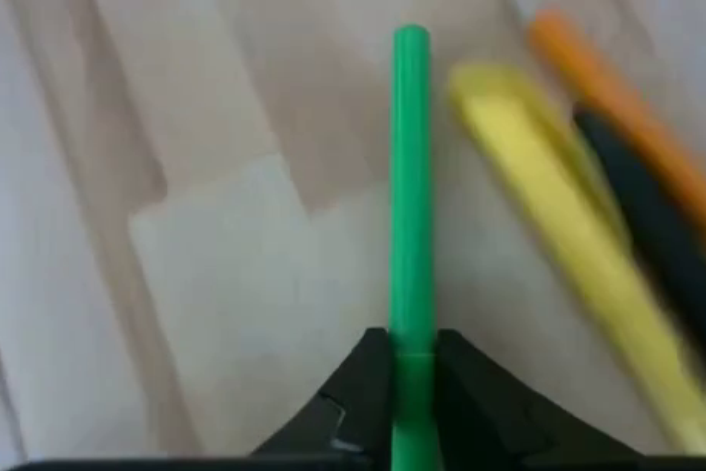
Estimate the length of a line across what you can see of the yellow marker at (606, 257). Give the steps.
Physical size ≈ 1.2 cm
Endpoints: (570, 280), (627, 244)
Apparent size = √((627 − 570)² + (280 − 244)²) = 67 px
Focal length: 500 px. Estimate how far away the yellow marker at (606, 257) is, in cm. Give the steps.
Distance = focal length × physical size ÷ apparent size = 500 × 1.2 ÷ 67 = 9.0 cm
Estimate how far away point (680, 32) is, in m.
0.09
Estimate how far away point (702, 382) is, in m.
0.08
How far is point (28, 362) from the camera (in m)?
0.10
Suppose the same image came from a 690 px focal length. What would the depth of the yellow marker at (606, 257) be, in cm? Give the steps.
Distance = focal length × physical size ÷ apparent size = 690 × 1.2 ÷ 67 = 12.4 cm
